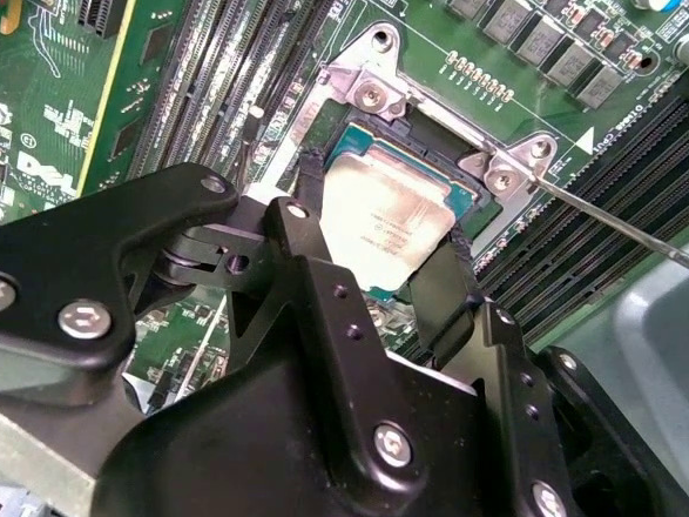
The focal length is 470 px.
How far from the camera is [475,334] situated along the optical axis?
0.113 metres

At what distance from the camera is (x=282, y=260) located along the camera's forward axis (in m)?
0.095

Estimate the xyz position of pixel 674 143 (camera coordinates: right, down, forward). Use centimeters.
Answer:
(9.2, -3.2, 12.9)

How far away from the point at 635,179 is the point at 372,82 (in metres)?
0.083

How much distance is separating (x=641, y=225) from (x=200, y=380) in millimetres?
190

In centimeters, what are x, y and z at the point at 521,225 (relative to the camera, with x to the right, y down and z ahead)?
(5.8, -1.1, 15.3)

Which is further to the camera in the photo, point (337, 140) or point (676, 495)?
point (337, 140)

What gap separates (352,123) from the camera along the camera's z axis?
0.433ft

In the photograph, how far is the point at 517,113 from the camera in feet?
0.432

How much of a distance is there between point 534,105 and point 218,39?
3.51 inches

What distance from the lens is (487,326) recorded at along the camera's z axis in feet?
0.369

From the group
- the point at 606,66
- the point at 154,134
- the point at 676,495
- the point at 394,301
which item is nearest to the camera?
the point at 676,495

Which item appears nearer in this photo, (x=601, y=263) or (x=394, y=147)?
(x=394, y=147)

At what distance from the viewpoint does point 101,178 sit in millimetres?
130

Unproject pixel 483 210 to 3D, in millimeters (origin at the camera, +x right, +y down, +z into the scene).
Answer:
(45, -15, 150)

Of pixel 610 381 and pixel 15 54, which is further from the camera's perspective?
pixel 610 381

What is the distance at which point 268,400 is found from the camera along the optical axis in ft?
0.218

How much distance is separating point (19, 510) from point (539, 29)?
28.5 cm

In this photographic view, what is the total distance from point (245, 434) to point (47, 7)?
133 mm

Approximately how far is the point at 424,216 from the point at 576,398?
0.212ft

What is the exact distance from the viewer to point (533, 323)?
0.580 ft

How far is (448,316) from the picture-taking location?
0.416ft

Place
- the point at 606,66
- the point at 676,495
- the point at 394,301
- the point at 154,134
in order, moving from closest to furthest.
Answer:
the point at 676,495, the point at 606,66, the point at 154,134, the point at 394,301
